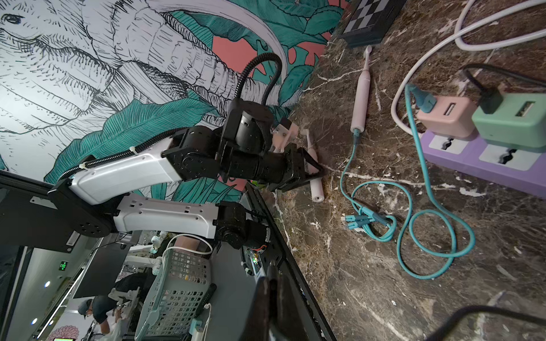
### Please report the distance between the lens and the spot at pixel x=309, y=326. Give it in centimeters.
31.6

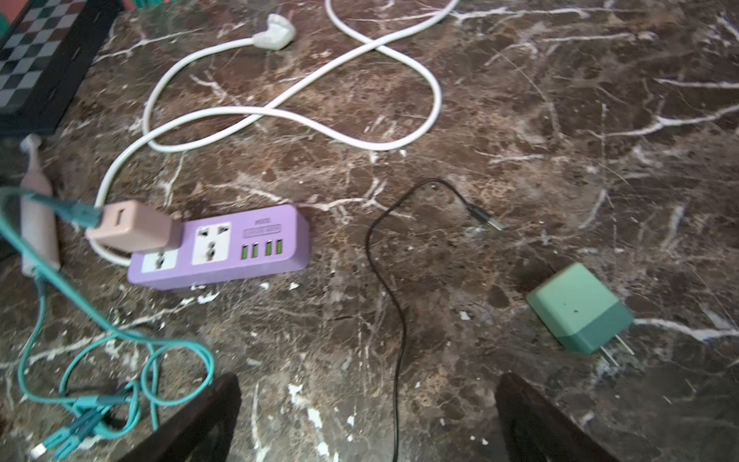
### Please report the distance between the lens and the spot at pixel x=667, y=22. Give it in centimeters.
27.1

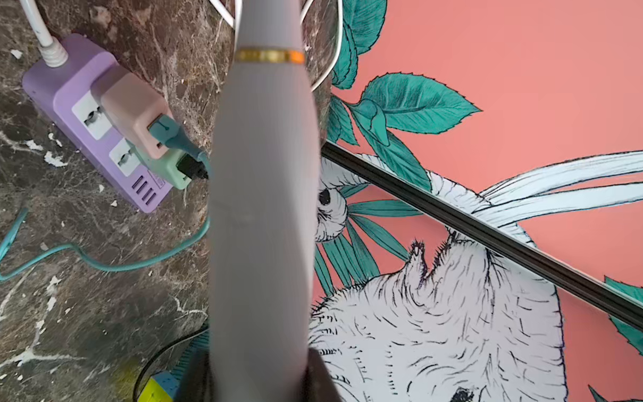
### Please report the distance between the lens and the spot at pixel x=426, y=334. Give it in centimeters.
82.7

